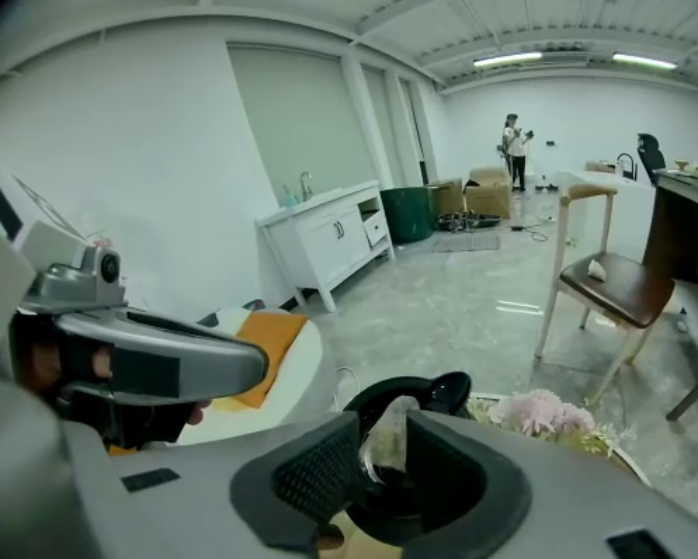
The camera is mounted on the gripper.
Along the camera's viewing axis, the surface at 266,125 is 1.73 meters out.
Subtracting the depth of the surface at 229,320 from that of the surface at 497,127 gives 2.03 meters.
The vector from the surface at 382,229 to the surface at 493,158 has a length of 3.89 meters.
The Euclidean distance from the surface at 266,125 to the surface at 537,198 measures 4.05 meters.
